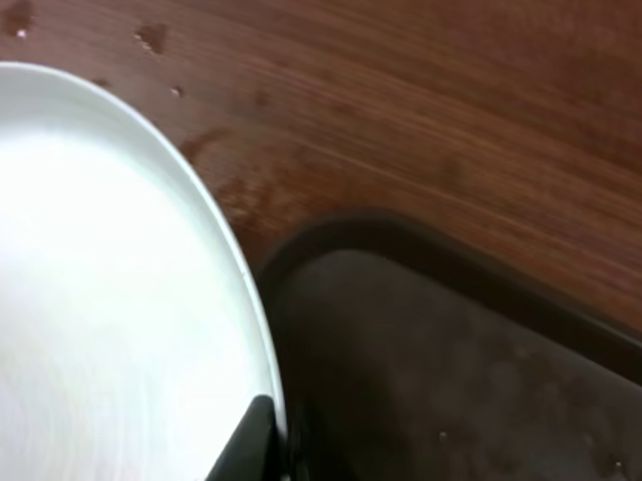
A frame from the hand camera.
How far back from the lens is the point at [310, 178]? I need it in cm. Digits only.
21.1
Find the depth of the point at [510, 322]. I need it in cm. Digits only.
19.9
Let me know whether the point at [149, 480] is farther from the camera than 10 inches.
Nope
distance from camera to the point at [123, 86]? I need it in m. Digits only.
0.215
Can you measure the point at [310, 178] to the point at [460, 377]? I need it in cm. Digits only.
9.9
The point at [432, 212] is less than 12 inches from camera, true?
Yep
